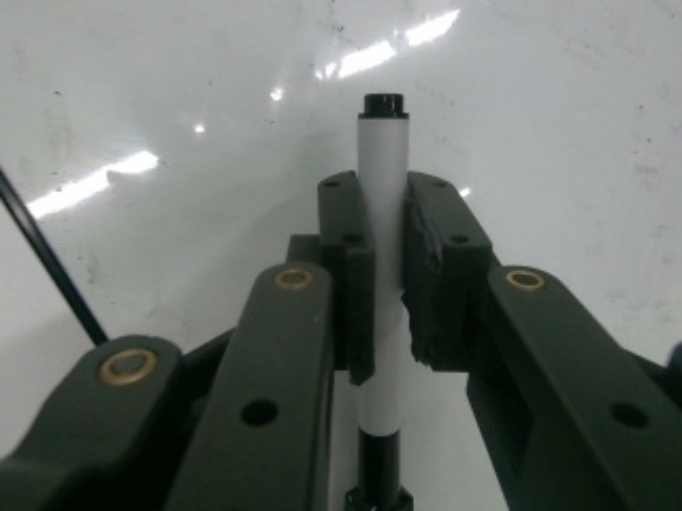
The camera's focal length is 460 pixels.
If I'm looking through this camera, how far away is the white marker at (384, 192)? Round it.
10 cm
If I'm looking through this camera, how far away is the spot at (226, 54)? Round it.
10 cm
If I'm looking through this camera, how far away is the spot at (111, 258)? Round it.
10 cm
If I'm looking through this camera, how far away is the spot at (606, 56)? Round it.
13 cm
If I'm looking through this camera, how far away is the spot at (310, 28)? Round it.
11 cm
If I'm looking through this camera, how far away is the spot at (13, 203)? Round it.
9 cm
